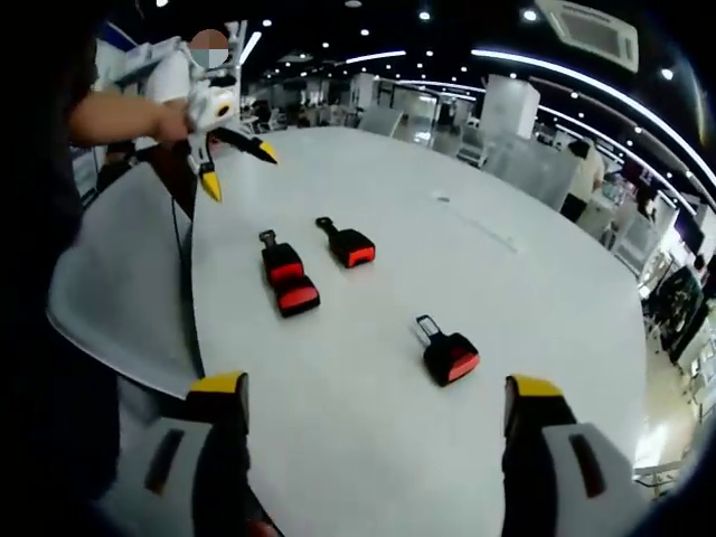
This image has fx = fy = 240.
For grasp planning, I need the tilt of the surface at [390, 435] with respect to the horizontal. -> 0 degrees.
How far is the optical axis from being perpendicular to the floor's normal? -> 40 degrees.
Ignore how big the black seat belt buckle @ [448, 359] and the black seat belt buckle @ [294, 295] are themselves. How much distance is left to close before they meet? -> 121 millimeters.
